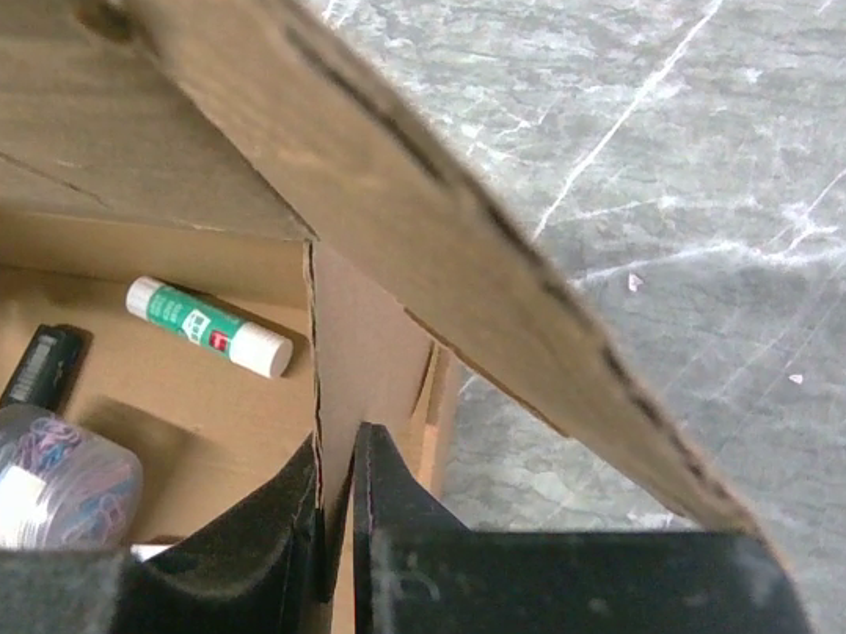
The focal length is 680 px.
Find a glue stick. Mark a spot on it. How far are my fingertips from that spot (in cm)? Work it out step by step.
Where the fingertips would meet: at (351, 438), depth ≈ 14.9 cm
Glue stick: at (209, 327), depth ≈ 30.6 cm
Ahead = object depth - fingertip depth = 30.6 - 14.9 = 15.7 cm
Right of the fingertips ≈ -7.0 cm
Down from the fingertips ≈ -3.0 cm
Straight-line distance = sqrt(ahead^2 + right^2 + down^2) = sqrt(15.7^2 + (-7.0)^2 + (-3.0)^2) = 17.4 cm
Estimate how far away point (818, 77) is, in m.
0.319
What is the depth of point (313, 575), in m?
0.088
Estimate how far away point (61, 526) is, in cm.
27.2
